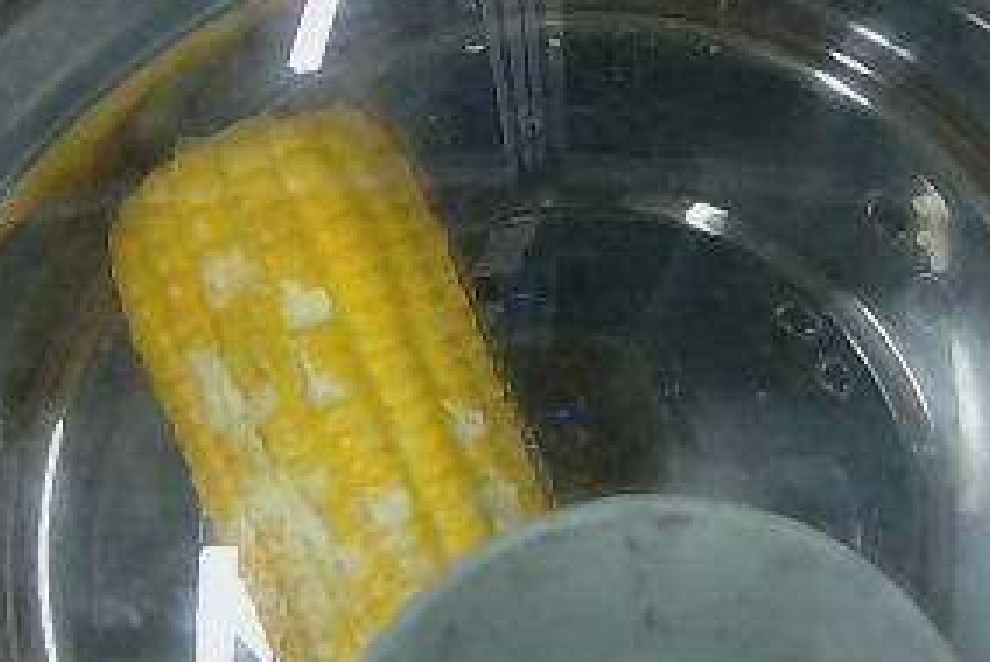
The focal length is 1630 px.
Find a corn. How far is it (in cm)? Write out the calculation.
Pixel: (302, 316)
Edges: (191, 465), (484, 340)
Apparent size = sqrt((484 - 191)^2 + (465 - 340)^2) = 319 px
True size ≈ 4.7 cm
Depth = focal length * true size / apparent size = 1630 * 4.7 / 319 = 24.0 cm
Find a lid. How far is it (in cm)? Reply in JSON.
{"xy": [907, 166], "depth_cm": 26.8}
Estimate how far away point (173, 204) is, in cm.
23.0
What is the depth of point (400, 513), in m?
0.233
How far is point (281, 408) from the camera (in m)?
0.232
